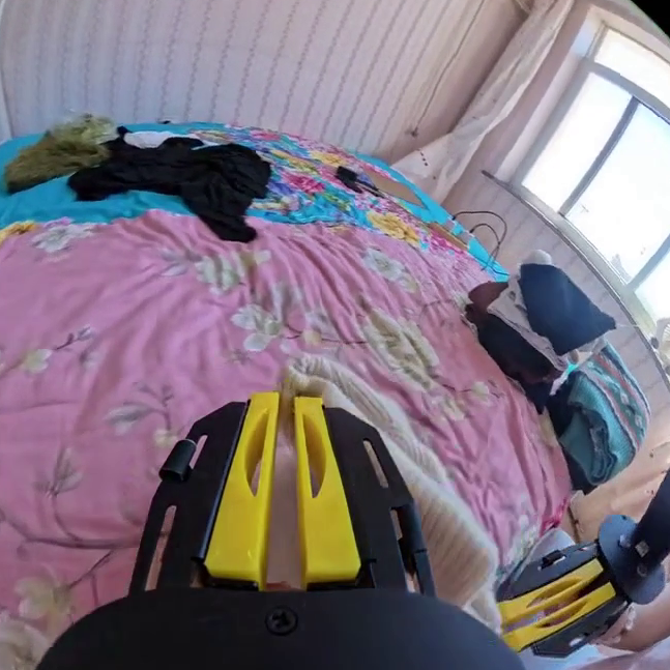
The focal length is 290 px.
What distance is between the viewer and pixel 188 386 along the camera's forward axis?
1.189ft

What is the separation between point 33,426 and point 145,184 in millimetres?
722

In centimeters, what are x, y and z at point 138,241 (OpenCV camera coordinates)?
(-38.4, -20.6, 49.6)

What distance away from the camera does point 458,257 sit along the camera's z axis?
1.24 meters

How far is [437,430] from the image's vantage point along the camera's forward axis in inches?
19.35

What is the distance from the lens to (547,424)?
696mm

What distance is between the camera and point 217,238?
2.025ft

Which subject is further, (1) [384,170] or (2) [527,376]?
(1) [384,170]

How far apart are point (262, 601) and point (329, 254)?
0.74 meters

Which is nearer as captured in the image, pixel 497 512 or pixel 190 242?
pixel 497 512

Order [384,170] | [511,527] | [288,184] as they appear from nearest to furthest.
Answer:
[511,527], [288,184], [384,170]

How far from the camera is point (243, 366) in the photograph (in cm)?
43.2

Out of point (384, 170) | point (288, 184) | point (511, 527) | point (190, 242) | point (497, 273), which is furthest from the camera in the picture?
point (384, 170)

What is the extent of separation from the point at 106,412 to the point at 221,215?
0.56 m

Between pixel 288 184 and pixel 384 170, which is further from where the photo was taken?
pixel 384 170

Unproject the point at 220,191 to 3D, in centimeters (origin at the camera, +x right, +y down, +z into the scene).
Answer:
(-31.0, -42.5, 75.5)

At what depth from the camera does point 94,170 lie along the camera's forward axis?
0.62 m

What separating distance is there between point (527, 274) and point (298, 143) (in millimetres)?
1464

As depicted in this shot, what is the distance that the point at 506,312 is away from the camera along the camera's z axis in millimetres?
755

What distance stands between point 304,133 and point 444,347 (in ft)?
5.90

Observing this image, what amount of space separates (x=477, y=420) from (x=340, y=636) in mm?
611

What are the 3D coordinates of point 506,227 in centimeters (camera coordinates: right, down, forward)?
(125.7, -82.1, 191.8)

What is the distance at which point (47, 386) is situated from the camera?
26.6 centimetres
